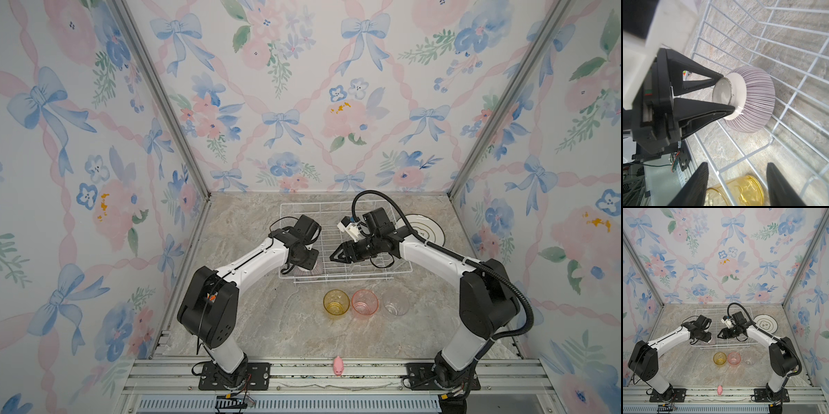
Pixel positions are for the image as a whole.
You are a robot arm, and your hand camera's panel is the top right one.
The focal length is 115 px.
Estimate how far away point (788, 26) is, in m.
0.204
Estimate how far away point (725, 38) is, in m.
0.332
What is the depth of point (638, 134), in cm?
8.7
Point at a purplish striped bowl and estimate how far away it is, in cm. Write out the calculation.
Location: (757, 103)
Edges: (731, 71), (763, 127)
Apparent size = sqrt((763 - 731)**2 + (127 - 71)**2) = 64 px
Real size ~ 9.4 cm
Depth = focal length * real size / apparent size = 115 * 9.4 / 64 = 16.9 cm
